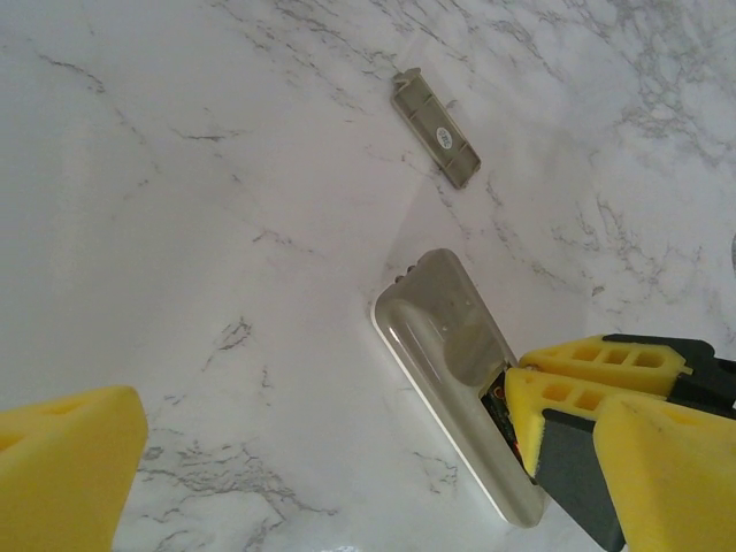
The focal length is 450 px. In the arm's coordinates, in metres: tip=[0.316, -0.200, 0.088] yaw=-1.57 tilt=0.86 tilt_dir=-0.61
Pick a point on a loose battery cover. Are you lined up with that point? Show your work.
Loose battery cover: pixel (435, 127)
Spot straight below the gripper: (249, 384)
Error right in the picture ≈ 0.084 m
Error up in the picture ≈ 0.119 m
Picture right, in the arm's axes = (cos(yaw), sin(yaw)) = (cos(-1.57), sin(-1.57)) = (0.001, -1.000)
Picture up, in the arm's axes = (-sin(yaw), cos(yaw)) = (1.000, 0.001)
Move = error right · picture right + error up · picture up = 0.084 · (0.001, -1.000) + 0.119 · (1.000, 0.001) = (0.119, -0.084) m
Target = tip + move = (0.316, -0.200) + (0.119, -0.084) = (0.435, -0.284) m
Length of the move = √(0.119² + (-0.084)²) = 0.146 m
Lined up (within 0.02 m)? 0.146 ≥ 0.02, so no
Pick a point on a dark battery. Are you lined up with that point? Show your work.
Dark battery: pixel (503, 411)
Spot straight below the gripper: (249, 384)
Error right in the picture ≈ 0.105 m
Error up in the picture ≈ -0.013 m
Picture right, in the arm's axes = (cos(yaw), sin(yaw)) = (cos(-1.57), sin(-1.57)) = (0.001, -1.000)
Picture up, in the arm's axes = (-sin(yaw), cos(yaw)) = (1.000, 0.001)
Move = error right · picture right + error up · picture up = 0.105 · (0.001, -1.000) + (-0.013) · (1.000, 0.001) = (-0.013, -0.105) m
Target = tip + move = (0.316, -0.200) + (-0.013, -0.105) = (0.303, -0.305) m
Length of the move = √((-0.013)² + (-0.105)²) = 0.106 m
Lined up (within 0.02 m)? 0.106 ≥ 0.02, so no
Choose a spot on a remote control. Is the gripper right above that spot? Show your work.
Remote control: pixel (443, 345)
Spot straight below the gripper: (249, 384)
Error right in the picture ≈ 0.070 m
Error up in the picture ≈ 0.015 m
Picture right, in the arm's axes = (cos(yaw), sin(yaw)) = (cos(-1.57), sin(-1.57)) = (0.001, -1.000)
Picture up, in the arm's axes = (-sin(yaw), cos(yaw)) = (1.000, 0.001)
Move = error right · picture right + error up · picture up = 0.070 · (0.001, -1.000) + 0.015 · (1.000, 0.001) = (0.015, -0.070) m
Target = tip + move = (0.316, -0.200) + (0.015, -0.070) = (0.331, -0.270) m
Length of the move = √(0.015² + (-0.070)²) = 0.072 m
Lined up (within 0.02 m)? 0.072 ≥ 0.02, so no
